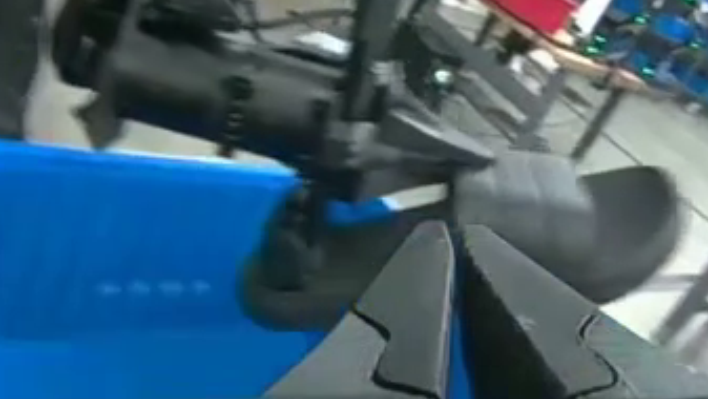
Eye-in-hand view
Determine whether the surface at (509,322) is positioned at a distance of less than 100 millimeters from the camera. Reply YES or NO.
YES
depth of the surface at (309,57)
I'd estimate 387 millimeters.
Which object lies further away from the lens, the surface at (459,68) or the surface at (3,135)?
It would be the surface at (459,68).
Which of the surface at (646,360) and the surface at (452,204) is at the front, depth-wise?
Pretty sure it's the surface at (646,360).
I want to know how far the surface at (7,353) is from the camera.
The camera is 648 millimeters from the surface at (7,353).
